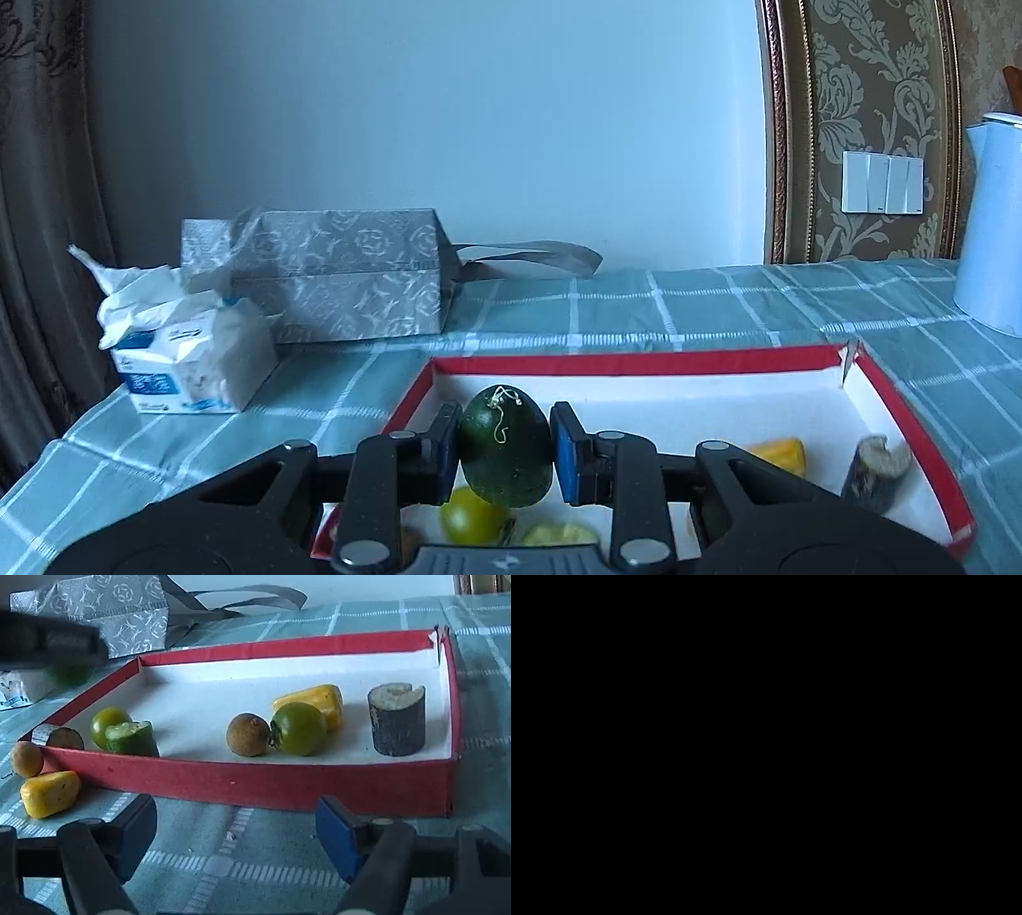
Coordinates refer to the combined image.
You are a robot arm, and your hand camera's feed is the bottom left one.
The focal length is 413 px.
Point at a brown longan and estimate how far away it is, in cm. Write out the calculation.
Location: (247, 735)
Opposite edges: (225, 733), (269, 737)
Size in the image = √((269 - 225)² + (737 - 733)²) = 44 px
Physical size ≈ 2.8 cm
Depth = focal length × physical size / size in the image = 413 × 2.8 / 44 = 26.3 cm
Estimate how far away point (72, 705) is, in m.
0.359
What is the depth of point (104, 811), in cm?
25.1
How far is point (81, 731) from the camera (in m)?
0.357
